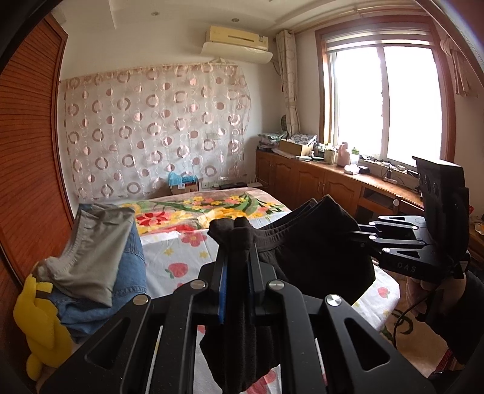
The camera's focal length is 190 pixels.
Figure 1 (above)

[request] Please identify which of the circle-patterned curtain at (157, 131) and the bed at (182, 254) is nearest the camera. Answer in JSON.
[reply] {"estimate": "bed"}
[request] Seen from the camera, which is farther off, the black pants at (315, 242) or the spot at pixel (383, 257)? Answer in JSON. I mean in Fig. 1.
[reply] {"estimate": "black pants at (315, 242)"}
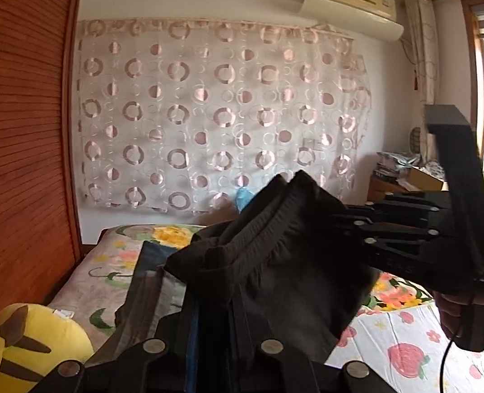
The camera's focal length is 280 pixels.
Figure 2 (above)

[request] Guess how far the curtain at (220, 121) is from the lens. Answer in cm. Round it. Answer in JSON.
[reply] {"estimate_cm": 185}
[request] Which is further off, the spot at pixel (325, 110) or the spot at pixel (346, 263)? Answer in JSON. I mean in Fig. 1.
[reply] {"estimate": "spot at pixel (325, 110)"}
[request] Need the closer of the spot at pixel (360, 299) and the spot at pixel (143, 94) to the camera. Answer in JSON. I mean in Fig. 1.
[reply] {"estimate": "spot at pixel (360, 299)"}
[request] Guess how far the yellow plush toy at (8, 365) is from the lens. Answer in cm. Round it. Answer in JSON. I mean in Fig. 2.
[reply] {"estimate_cm": 25}
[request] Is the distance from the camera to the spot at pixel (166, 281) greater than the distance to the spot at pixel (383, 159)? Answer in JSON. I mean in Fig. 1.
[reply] {"estimate": false}
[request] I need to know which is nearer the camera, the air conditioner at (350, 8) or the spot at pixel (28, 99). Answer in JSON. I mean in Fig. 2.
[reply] {"estimate": "spot at pixel (28, 99)"}
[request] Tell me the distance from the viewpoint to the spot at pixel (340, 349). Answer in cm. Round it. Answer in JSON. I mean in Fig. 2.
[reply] {"estimate_cm": 33}
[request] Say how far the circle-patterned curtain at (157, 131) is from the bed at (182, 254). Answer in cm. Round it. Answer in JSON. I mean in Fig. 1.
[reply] {"estimate_cm": 172}
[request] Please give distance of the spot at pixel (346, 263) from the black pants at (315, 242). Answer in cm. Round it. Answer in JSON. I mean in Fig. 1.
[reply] {"estimate_cm": 4}
